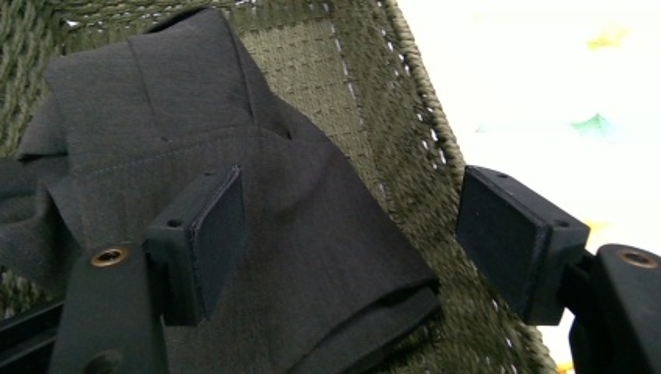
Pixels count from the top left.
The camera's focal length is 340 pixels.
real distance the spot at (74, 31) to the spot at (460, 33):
36.2cm.
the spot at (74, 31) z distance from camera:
31.3cm.
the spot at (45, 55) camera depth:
27.7cm.
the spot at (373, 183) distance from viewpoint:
25.9cm.
